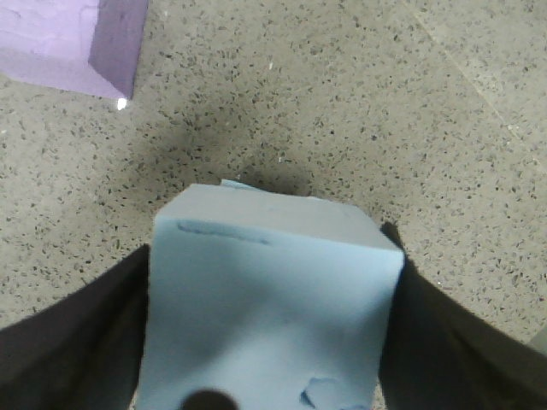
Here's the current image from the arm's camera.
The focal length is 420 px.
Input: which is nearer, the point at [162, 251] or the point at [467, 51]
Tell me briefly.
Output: The point at [162, 251] is nearer the lens.
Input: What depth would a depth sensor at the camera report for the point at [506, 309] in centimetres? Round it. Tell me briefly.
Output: Estimated at 23 cm.
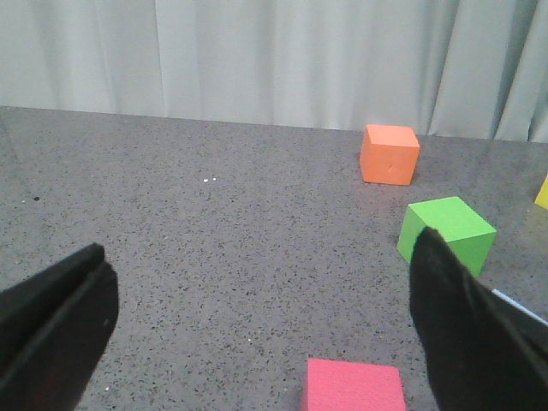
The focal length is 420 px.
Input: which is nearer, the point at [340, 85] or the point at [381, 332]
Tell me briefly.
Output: The point at [381, 332] is nearer the lens.
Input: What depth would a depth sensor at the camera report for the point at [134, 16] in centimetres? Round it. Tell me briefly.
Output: Estimated at 63 cm.
